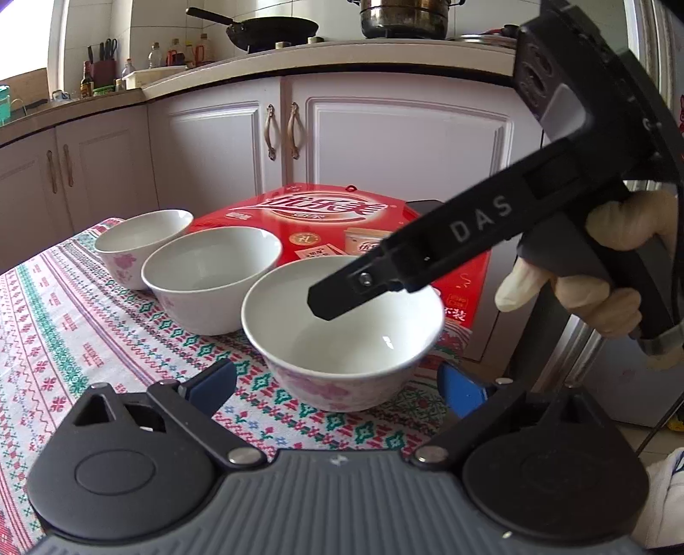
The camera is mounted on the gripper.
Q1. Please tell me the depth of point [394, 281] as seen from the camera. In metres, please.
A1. About 0.11 metres

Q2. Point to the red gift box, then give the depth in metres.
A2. [325, 217], 0.47 metres

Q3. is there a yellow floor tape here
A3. No

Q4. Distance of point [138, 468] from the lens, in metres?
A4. About 0.05 metres

